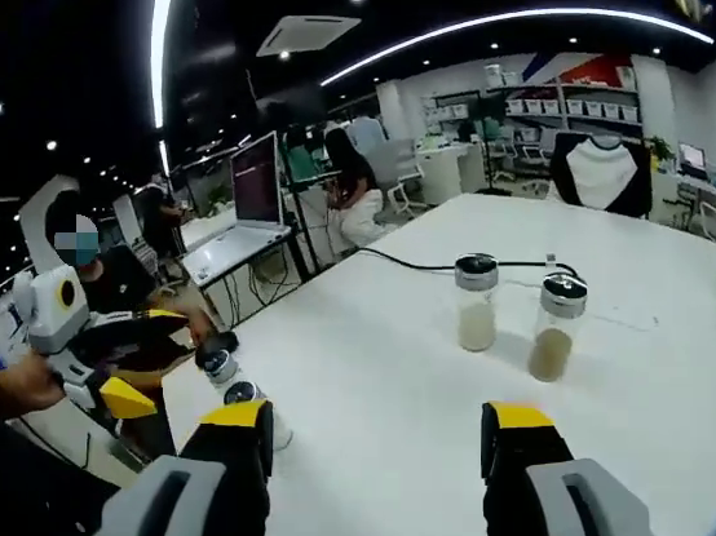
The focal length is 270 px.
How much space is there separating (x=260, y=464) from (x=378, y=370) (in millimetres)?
294

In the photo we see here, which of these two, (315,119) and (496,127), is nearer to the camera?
(315,119)

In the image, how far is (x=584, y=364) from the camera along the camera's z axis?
0.24 m

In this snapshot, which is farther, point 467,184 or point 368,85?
point 368,85

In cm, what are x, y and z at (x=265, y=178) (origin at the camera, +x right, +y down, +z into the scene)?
(-23.3, -22.5, 63.1)

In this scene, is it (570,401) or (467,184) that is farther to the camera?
(467,184)

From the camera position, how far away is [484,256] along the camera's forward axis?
30.9 cm

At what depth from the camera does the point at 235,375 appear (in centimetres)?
30.6

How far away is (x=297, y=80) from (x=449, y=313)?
1.98 m

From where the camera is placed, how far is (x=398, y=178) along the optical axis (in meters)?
2.35

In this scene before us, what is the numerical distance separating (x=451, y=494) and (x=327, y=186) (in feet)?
7.01

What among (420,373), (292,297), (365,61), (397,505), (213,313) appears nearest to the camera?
(397,505)

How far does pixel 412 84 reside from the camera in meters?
4.87

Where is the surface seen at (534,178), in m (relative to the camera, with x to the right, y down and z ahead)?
(2.787, -1.485, 3.527)

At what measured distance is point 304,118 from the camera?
1.71 metres

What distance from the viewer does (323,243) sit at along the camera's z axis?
7.130 feet

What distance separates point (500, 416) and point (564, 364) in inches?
9.72

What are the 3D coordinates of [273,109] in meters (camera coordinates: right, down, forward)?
(-0.602, -1.107, 1.595)

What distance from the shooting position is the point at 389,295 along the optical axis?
1.667 feet

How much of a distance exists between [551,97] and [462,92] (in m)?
1.78

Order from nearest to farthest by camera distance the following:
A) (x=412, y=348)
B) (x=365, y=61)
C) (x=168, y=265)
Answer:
(x=412, y=348) → (x=168, y=265) → (x=365, y=61)

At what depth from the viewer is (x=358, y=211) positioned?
2136 millimetres

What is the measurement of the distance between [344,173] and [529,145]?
352.3 cm
